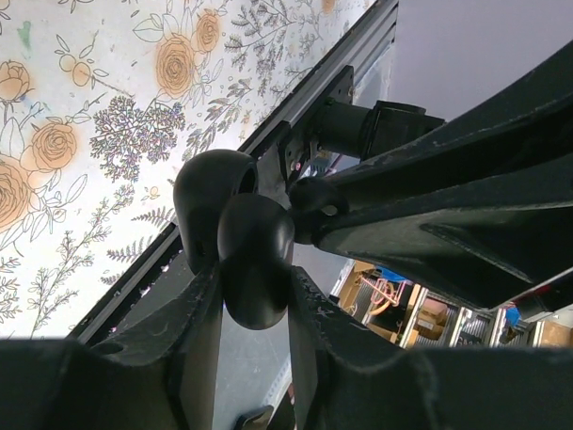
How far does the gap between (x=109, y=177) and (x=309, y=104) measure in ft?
0.944

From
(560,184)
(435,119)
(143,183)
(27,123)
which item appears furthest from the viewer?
(435,119)

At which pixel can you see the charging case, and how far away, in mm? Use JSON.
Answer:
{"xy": [254, 250], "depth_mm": 116}

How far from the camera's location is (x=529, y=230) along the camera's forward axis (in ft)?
0.453

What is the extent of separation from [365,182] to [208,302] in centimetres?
7.3

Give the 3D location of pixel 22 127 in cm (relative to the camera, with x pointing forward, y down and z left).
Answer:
(19.7, -4.5, 13.5)

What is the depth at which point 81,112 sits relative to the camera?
0.736 feet

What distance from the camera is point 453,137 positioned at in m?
0.141

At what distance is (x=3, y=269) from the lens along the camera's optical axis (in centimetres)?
20.9

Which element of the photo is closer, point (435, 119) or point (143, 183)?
point (143, 183)

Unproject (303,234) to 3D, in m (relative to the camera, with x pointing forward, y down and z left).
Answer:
(0.139, 0.007, -0.005)

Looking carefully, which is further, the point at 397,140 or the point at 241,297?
the point at 397,140

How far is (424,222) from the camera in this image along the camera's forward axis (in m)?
0.133

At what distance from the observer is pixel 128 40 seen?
23.9 cm

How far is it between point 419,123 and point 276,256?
0.375 m

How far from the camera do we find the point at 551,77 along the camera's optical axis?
0.137m

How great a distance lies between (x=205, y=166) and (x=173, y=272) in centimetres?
24.7

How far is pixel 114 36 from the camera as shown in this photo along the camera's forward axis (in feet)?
0.752
